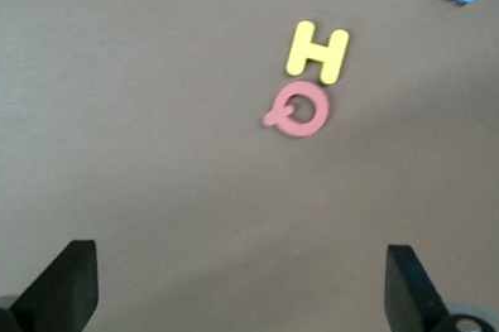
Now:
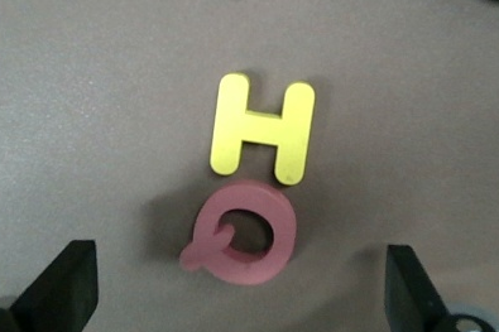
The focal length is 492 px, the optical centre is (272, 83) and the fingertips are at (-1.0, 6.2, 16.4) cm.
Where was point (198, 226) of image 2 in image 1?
[275, 102]
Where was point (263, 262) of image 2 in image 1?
[309, 124]
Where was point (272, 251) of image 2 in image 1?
[314, 119]
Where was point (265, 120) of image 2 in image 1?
[319, 48]
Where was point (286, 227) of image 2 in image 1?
[323, 107]
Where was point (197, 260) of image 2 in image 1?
[272, 120]
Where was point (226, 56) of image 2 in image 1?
[301, 11]
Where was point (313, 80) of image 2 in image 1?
[347, 29]
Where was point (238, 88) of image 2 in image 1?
[307, 29]
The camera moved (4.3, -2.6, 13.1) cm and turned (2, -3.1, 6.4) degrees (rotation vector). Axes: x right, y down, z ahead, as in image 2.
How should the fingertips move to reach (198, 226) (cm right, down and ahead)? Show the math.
Same point in image 1: (275, 102)
Lens distortion: small
With the camera's turn undone = (275, 102) rotated by (-2, 3.1, -6.4) degrees = (305, 117)
Disparity in y = 117 - 226 = -109 px
Pixels from centre = 117 - 83 = 34 px
Depth = (focal length * move down - pixels from centre * move ahead) / disparity = (492 * (-2.6) - 34 * 13.1) / (-109) = (-1279.2 - 445.4) / (-109) = -1724.6 / (-109) = 15.8 cm
Right of the camera = (x - centre x) * depth / focal length = (198 - 272) * 15.8 / 492 = -2.4 cm
Down from the camera = (y - centre y) * depth / focal length = (226 - 83) * 15.8 / 492 = 4.6 cm
From the fingertips = (right, down, depth) - fingertips = (-2.4, 4.6, 15.8) - (-1.0, 6.2, 16.4) = (-1.4, -1.6, -0.6) cm
Between the fingers? maybe
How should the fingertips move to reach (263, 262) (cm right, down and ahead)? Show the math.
Same point in image 1: (309, 124)
Lens distortion: small
With the camera's turn undone = (309, 124) rotated by (-2, 3.1, -6.4) degrees = (341, 136)
Disparity in y = 136 - 262 = -126 px
Pixels from centre = 136 - 83 = 53 px
Depth = (focal length * move down - pixels from centre * move ahead) / disparity = (492 * (-2.6) - 53 * 13.1) / (-126) = (-1279.2 - 694.3) / (-126) = -1973.5 / (-126) = 15.7 cm
Right of the camera = (x - centre x) * depth / focal length = (263 - 272) * 15.7 / 492 = -0.3 cm
Down from the camera = (y - centre y) * depth / focal length = (262 - 83) * 15.7 / 492 = 5.7 cm
From the fingertips = (right, down, depth) - fingertips = (-0.3, 5.7, 15.7) - (-1.0, 6.2, 16.4) = (0.7, -0.5, -0.7) cm
Between the fingers? yes
